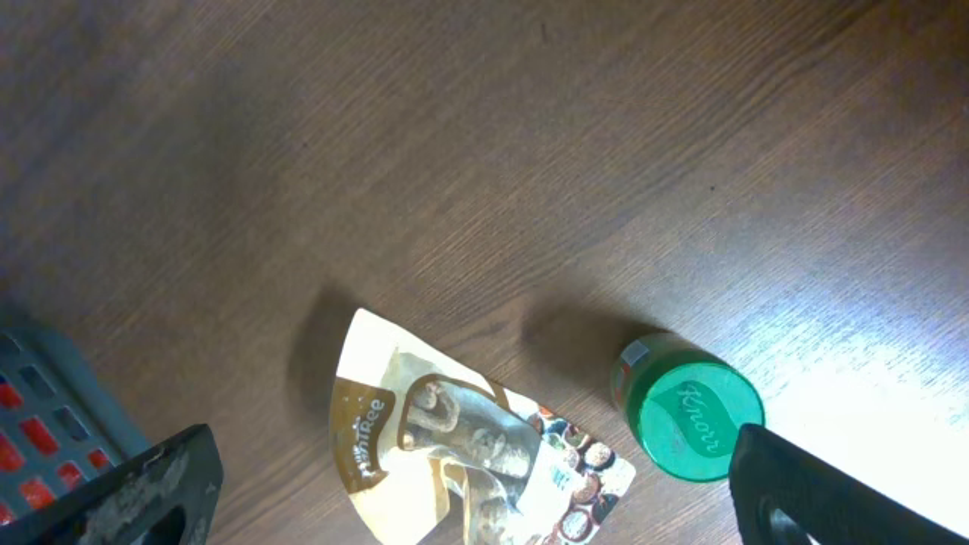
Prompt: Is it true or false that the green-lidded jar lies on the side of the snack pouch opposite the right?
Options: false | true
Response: false

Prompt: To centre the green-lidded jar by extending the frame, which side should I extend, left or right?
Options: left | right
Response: right

